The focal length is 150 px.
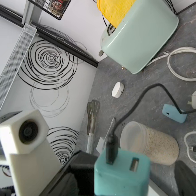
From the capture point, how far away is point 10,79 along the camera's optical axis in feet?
2.539

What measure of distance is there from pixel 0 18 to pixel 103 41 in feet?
1.860

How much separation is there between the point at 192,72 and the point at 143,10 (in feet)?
0.718

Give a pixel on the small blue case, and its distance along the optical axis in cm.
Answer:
(174, 113), 35.3 cm

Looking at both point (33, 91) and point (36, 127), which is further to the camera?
point (33, 91)

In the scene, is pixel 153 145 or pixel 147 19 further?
pixel 147 19

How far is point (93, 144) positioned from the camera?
25.07 inches

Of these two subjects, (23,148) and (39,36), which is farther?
(39,36)

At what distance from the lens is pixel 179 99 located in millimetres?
372

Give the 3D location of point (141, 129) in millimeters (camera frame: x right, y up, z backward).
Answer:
(91, -59, -302)

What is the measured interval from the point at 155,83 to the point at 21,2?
0.677 meters

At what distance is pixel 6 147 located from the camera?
158mm

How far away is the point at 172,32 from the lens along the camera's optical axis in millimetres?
443

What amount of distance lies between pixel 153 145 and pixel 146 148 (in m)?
0.020

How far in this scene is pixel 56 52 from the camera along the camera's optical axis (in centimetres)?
88.8

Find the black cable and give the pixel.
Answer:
(147, 90)

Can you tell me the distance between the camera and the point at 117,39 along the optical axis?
46.6 centimetres

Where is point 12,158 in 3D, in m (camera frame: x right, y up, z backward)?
(-0.074, -0.049, -0.157)

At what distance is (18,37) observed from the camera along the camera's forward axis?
0.792m
